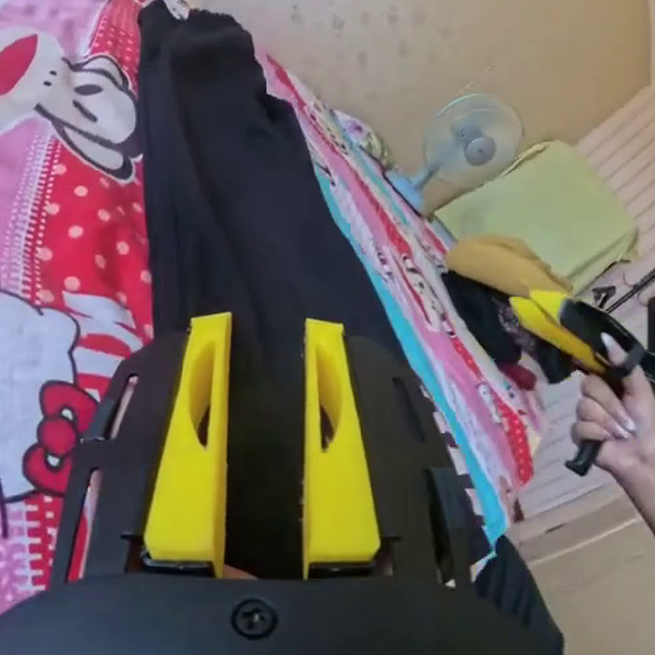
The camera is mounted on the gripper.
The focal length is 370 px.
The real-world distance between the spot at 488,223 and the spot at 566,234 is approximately 0.50 metres.
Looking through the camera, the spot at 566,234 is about 2.00 metres away.
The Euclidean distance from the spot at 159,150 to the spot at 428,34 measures 1.62 metres.
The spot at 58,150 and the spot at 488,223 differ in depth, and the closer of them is the spot at 58,150.
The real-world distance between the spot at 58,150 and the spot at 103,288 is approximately 0.11 metres.
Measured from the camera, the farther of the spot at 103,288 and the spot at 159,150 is the spot at 159,150.
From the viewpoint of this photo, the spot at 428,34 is 1.28 metres away.
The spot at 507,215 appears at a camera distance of 2.18 metres.
